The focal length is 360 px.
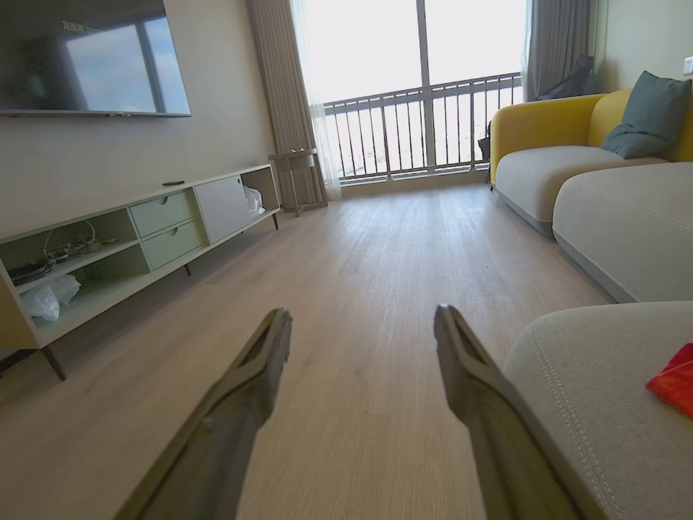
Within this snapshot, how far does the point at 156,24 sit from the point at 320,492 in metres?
2.437

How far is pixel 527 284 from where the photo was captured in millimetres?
1312

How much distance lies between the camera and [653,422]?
11.05 inches

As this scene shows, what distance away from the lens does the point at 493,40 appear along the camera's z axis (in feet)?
10.088

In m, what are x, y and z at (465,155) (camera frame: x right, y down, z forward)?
(1.189, -1.039, 3.525)

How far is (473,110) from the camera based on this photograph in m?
3.336

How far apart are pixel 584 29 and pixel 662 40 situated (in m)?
1.013

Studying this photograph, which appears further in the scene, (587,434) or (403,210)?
(403,210)

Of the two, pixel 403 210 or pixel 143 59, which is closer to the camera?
pixel 143 59

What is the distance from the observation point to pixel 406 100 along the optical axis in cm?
343.1

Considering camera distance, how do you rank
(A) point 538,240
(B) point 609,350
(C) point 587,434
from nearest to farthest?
1. (C) point 587,434
2. (B) point 609,350
3. (A) point 538,240

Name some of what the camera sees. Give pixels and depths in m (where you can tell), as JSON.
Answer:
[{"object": "wall screen", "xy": [71, 58], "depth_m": 1.519}, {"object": "seat cushion", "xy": [621, 404], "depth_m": 0.310}, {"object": "low TV cabinet", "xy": [115, 246], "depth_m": 1.440}, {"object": "dark pillow", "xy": [652, 116], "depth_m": 1.464}, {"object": "balcony window", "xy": [419, 87]}, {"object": "long yellow-backed sofa", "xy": [663, 195], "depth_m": 0.909}]

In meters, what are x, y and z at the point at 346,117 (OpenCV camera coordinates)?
(0.007, -1.442, 3.617)

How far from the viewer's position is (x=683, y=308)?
0.423m

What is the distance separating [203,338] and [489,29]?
11.110ft

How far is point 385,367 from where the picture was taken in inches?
39.28

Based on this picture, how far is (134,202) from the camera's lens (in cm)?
148.5

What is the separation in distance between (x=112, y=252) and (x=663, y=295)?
1767 millimetres
